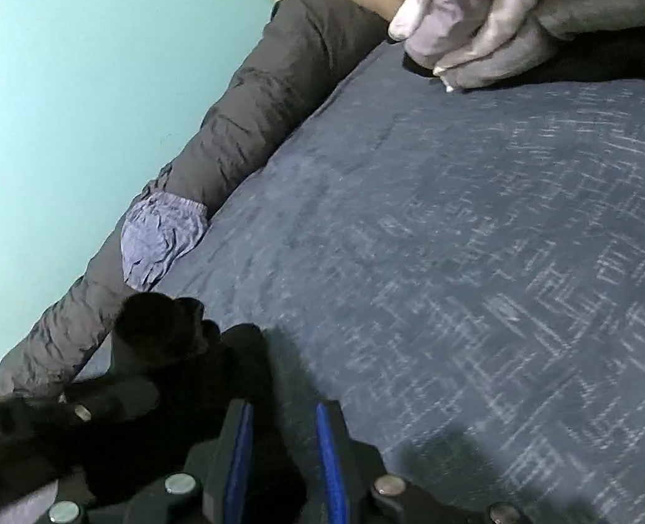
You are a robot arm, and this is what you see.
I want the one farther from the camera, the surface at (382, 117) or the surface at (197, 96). the surface at (197, 96)
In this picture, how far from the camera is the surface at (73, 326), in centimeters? 87.8cm
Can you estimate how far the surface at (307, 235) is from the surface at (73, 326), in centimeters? 84.5cm
